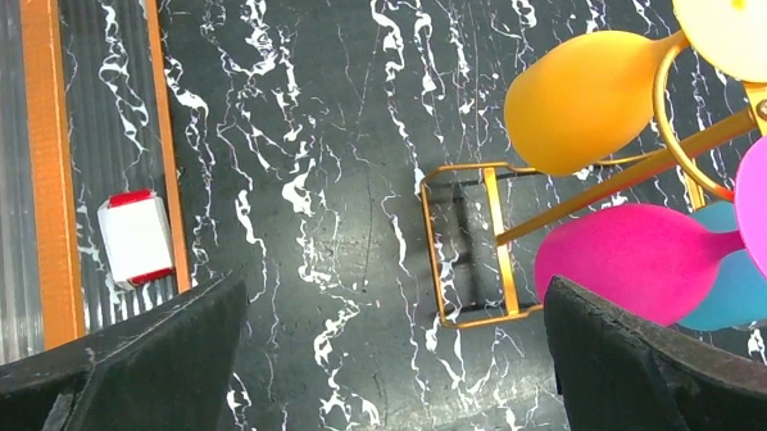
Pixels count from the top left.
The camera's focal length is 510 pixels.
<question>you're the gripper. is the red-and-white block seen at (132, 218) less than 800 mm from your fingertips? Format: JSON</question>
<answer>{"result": true}</answer>
